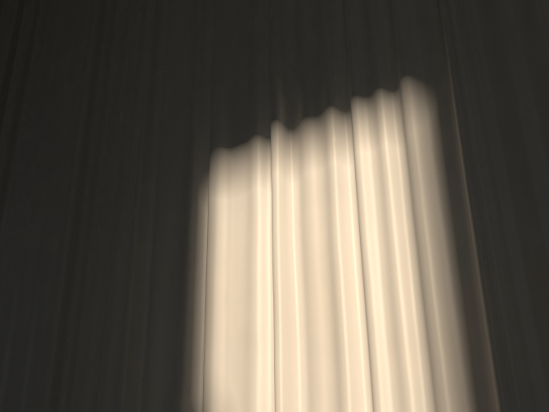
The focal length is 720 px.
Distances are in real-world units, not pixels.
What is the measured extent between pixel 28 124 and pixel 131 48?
4.71ft

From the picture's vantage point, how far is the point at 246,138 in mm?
5594

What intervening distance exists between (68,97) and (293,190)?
3122 mm

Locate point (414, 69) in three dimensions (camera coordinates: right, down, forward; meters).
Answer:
(0.95, -0.92, 4.97)

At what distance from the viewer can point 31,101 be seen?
25.0 ft

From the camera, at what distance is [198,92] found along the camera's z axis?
6.10 m

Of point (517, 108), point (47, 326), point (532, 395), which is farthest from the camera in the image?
point (47, 326)

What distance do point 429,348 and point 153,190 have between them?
291 centimetres

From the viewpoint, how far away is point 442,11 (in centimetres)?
496

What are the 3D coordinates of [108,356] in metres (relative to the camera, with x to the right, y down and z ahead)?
(-1.27, 1.15, 5.41)

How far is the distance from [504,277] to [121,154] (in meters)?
3.62

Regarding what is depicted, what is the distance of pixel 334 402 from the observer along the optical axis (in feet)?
14.0

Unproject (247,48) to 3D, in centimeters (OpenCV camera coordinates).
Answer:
(-22, -128, 603)

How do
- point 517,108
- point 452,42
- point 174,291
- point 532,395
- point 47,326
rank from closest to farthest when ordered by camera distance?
point 532,395
point 517,108
point 452,42
point 174,291
point 47,326

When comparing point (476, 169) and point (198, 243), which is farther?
point (198, 243)

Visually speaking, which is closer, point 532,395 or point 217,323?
point 532,395

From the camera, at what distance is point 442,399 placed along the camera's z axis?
151 inches

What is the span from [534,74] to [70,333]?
391 cm

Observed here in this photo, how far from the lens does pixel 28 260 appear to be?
647 cm

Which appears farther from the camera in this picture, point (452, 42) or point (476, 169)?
point (452, 42)

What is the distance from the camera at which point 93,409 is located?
5.33 m

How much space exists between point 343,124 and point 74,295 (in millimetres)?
2611

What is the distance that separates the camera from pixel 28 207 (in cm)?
684
